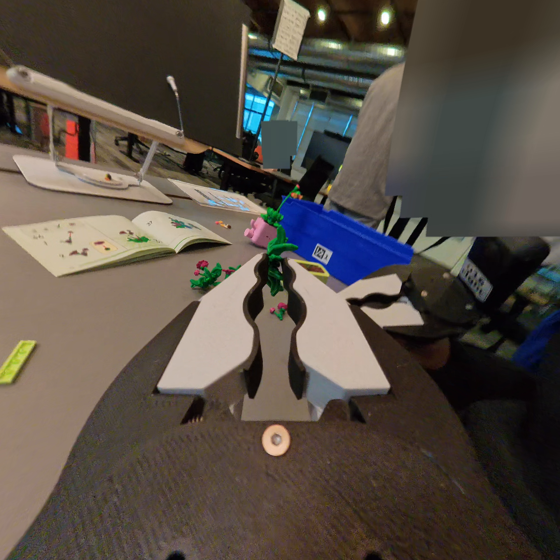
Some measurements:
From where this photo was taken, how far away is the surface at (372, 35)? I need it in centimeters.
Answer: 405.8 cm
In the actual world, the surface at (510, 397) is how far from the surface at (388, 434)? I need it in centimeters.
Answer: 28.9 cm
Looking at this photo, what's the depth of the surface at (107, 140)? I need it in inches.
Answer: 165.4 in
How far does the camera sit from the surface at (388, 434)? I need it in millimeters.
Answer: 55 mm
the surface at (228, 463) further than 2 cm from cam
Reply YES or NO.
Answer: YES
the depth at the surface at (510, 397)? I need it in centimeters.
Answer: 23.7 cm
